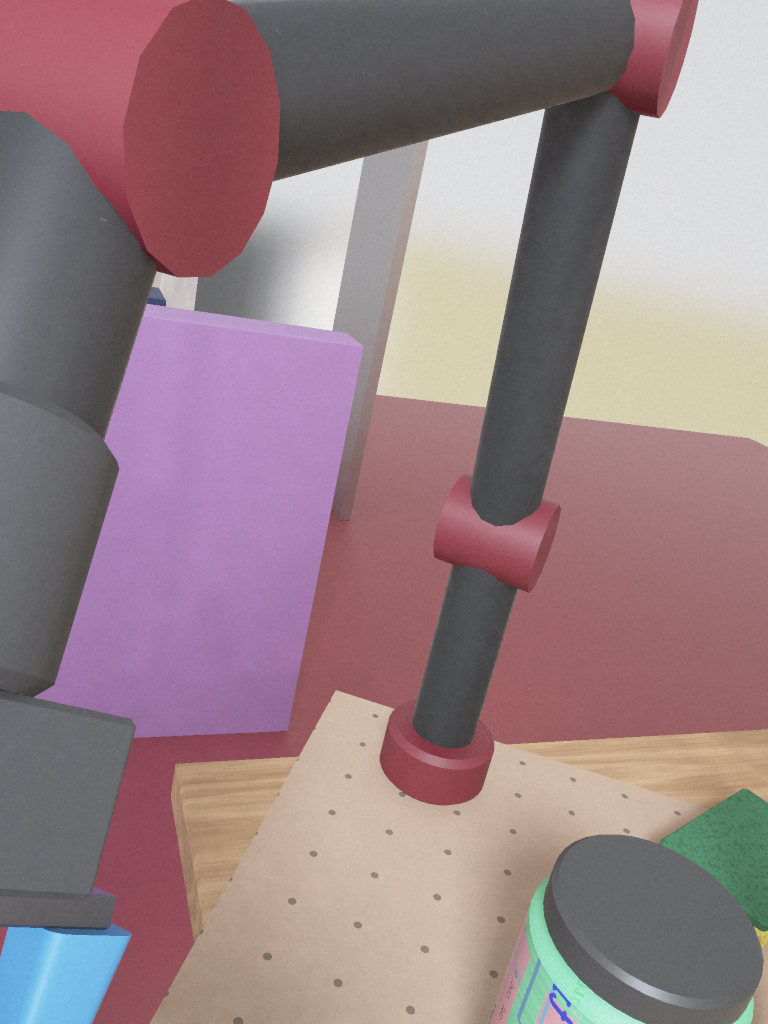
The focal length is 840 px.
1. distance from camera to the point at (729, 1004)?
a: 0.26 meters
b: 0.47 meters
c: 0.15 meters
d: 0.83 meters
a
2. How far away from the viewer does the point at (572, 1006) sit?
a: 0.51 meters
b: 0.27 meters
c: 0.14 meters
b
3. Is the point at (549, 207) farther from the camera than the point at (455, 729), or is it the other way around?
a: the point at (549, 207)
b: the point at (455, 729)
b
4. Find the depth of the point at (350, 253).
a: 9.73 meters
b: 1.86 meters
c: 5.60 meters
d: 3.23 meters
d
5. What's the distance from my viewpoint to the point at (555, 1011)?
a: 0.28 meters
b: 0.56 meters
a
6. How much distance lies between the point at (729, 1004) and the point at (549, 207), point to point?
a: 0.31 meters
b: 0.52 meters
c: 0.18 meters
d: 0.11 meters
a
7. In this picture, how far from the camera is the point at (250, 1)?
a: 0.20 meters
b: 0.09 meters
a
